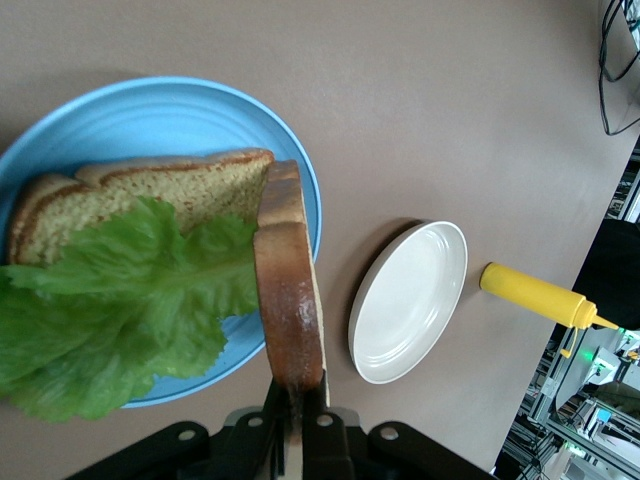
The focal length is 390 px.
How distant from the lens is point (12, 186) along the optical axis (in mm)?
168

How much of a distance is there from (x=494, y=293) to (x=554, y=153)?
0.257m

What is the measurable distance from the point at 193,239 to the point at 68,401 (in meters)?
0.104

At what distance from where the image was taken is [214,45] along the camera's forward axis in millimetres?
223

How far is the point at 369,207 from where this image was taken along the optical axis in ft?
1.200

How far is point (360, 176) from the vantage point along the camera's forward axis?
34.2 cm

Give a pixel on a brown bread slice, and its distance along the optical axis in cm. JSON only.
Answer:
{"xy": [130, 195], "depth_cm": 19.7}

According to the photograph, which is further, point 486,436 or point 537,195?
point 486,436

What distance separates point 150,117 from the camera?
0.205 m

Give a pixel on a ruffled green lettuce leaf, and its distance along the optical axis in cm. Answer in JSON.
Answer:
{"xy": [111, 299], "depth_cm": 19.5}

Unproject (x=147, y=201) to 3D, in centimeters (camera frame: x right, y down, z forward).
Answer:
(-9.0, -2.2, 19.8)

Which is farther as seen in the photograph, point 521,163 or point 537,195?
point 537,195

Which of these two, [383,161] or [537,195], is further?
[537,195]

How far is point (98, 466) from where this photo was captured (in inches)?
3.82

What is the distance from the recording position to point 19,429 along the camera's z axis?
8.81 inches

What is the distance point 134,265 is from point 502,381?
3.183ft

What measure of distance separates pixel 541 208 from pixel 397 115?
47.4cm

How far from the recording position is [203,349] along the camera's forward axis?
8.84 inches

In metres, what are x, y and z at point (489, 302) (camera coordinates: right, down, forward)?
(0.291, 0.102, 0.676)

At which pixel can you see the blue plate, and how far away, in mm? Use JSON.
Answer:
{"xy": [151, 111], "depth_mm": 203}
